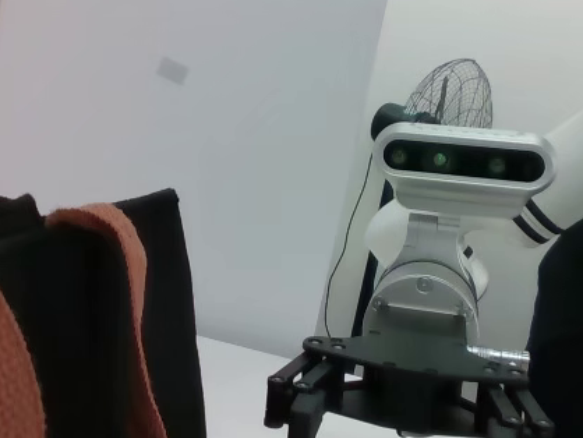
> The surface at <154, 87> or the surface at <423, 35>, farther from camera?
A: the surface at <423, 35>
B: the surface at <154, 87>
A
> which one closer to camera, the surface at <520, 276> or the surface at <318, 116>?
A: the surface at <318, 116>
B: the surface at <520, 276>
A
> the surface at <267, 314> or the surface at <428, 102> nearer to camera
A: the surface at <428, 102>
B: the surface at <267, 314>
B
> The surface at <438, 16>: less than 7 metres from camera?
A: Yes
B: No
A
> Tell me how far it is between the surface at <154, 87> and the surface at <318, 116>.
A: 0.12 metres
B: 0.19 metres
B
